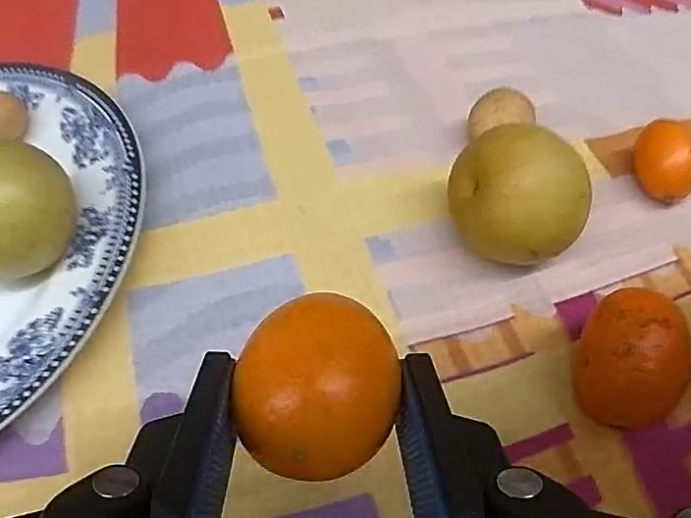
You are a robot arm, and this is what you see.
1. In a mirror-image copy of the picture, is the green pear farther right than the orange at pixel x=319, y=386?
yes
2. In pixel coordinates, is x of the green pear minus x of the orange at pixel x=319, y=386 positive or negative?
negative
